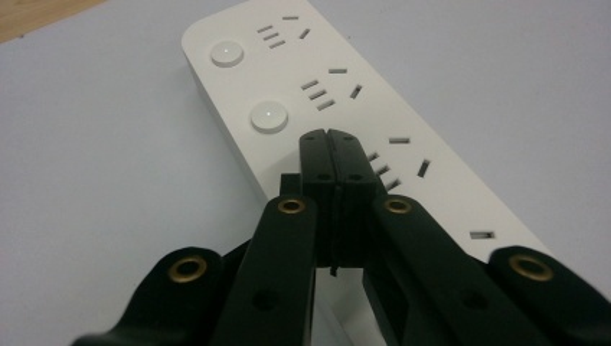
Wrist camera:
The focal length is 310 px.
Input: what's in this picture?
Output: A black two-fingered gripper is positioned over a white power strip with round buttons, lying on a pale surface.
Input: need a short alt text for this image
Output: Black robot gripper above a white power strip on a light-colored surface.
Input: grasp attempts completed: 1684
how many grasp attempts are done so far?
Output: 1684 grasp attempts
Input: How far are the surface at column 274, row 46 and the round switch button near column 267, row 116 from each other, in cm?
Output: roughly 4.1 centimetres
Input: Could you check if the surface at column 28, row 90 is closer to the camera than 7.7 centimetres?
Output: no
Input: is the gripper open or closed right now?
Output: It looks closed, with the fingertips together.
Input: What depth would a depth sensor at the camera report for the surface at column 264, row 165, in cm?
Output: roughly 11.5 centimetres
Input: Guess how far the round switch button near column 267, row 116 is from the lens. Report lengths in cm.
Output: roughly 12.2 centimetres
